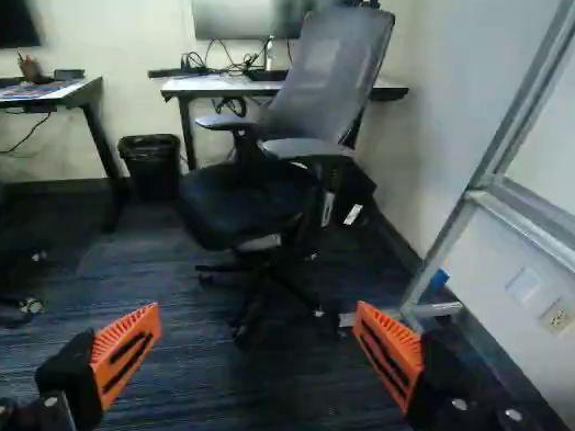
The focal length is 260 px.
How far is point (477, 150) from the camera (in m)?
1.00
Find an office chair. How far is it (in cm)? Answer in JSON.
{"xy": [331, 65], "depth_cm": 77.3}
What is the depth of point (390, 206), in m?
1.56
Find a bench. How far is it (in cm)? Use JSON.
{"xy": [209, 86], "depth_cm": 131.1}
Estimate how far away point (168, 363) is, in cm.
100.7
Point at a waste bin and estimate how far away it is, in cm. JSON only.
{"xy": [150, 172], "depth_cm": 177.5}
